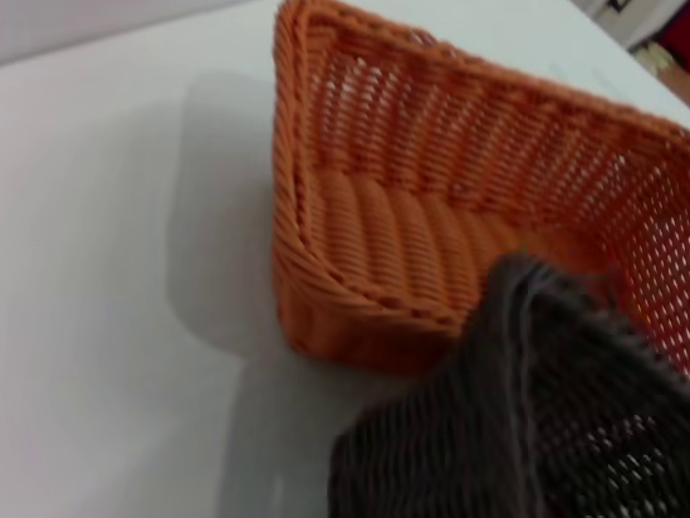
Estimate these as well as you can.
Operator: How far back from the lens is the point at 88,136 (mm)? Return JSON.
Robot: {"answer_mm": 426}
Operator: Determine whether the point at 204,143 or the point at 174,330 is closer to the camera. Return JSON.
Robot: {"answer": "point at 174,330"}
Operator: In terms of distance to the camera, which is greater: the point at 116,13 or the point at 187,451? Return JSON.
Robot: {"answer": "point at 116,13"}
